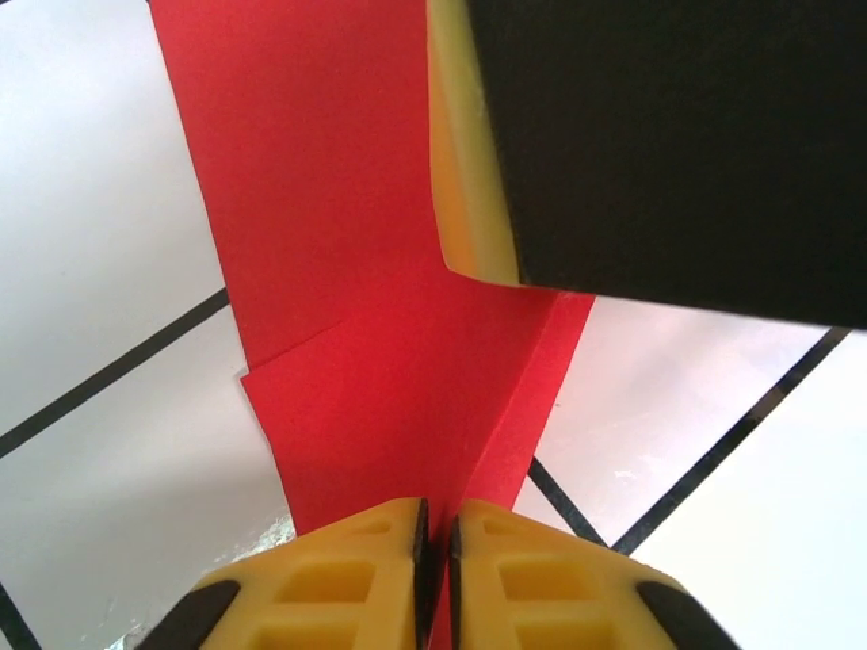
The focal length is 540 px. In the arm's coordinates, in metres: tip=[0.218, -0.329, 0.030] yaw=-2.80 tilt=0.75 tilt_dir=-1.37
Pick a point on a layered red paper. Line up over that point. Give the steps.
Layered red paper: at (404, 378)
Spot straight below the gripper: (423, 515)
Offset right in the image ≈ -0.004 m
Offset up in the image ≈ 0.029 m
Image right, in the arm's axes = (cos(yaw), sin(yaw)) = (cos(-2.80), sin(-2.80)) = (-0.942, -0.335)
Image up, in the arm's axes = (-sin(yaw), cos(yaw)) = (0.335, -0.942)
Move = offset right × image right + offset up × image up = -0.004 × (-0.942, -0.335) + 0.029 × (0.335, -0.942) = (0.013, -0.026) m
Goal = tip + move = (0.218, -0.329) + (0.013, -0.026) = (0.231, -0.355) m
Distance to move = √(0.013² + (-0.026)²) = 0.029 m
Lined up before the move (within 0.02 m)? 0.029 ≥ 0.02, so no
